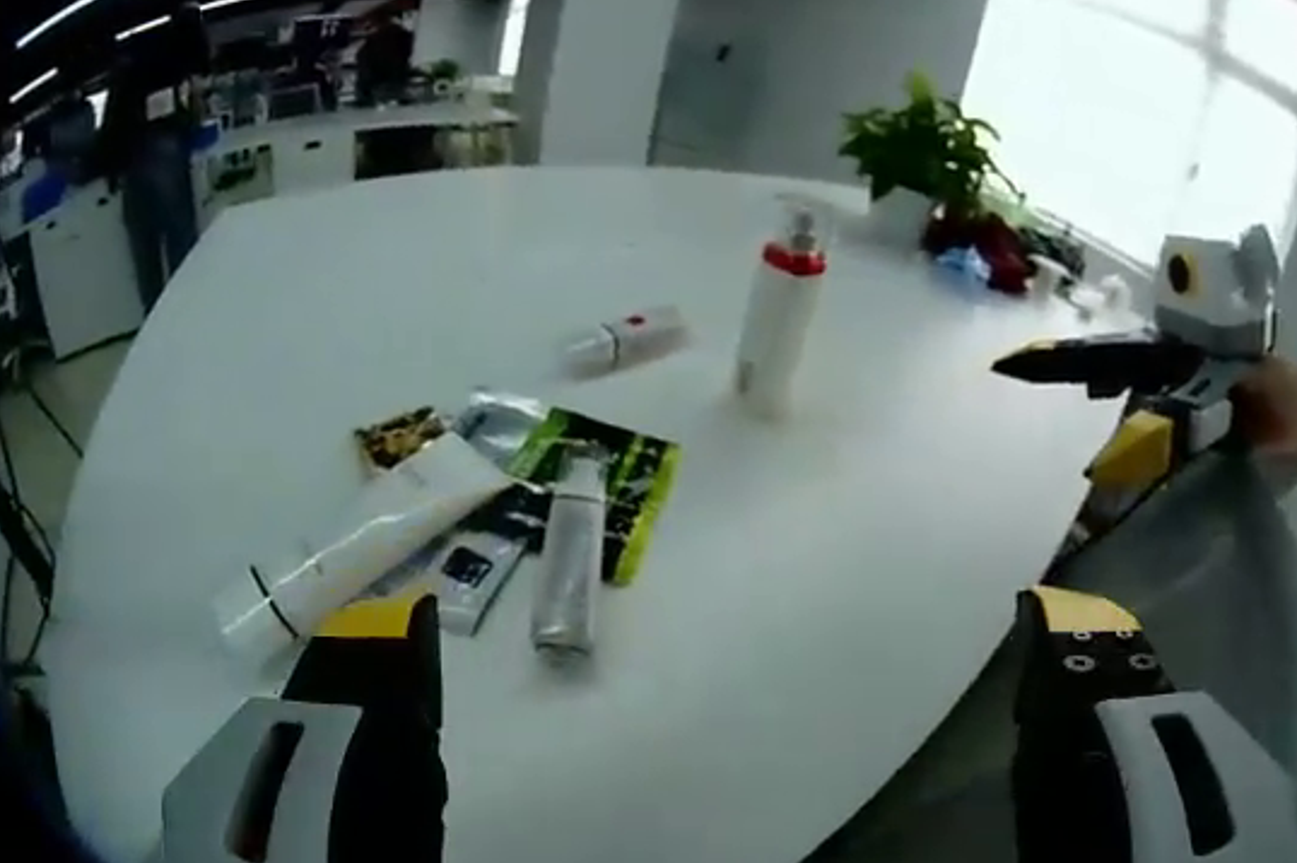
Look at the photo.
1. If the camera may only move in a straight line, which of the potted plant seen at <922, 155> or the red-collared white pump bottle seen at <789, 280> is the longer trip to bump?
The potted plant
2. Assuming identical actual sizes, which would cover fewer pixels: the red-collared white pump bottle seen at <789, 280> or the potted plant seen at <922, 155>?
The potted plant
